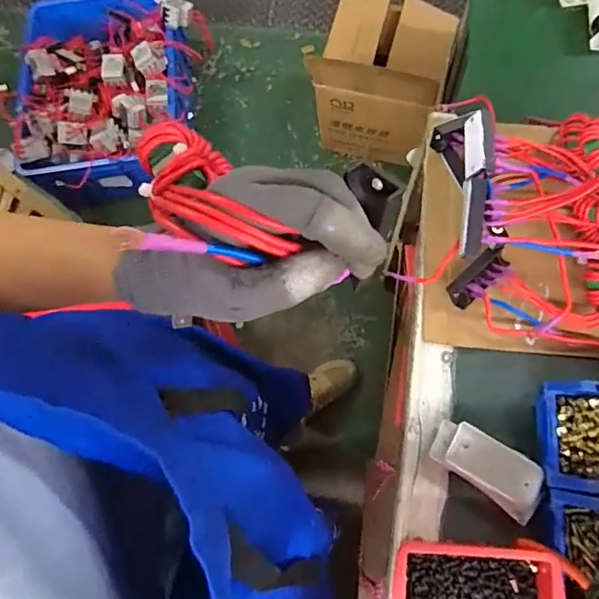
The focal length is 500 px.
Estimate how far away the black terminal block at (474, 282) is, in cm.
57.0
